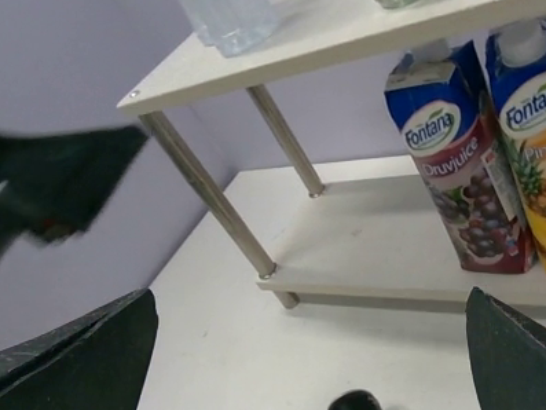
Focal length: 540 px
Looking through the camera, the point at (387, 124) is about 34 inches away.
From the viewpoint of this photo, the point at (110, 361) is 5 inches away.
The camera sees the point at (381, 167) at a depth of 35 inches.
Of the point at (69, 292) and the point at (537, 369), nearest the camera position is the point at (537, 369).
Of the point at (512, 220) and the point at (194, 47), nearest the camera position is the point at (512, 220).
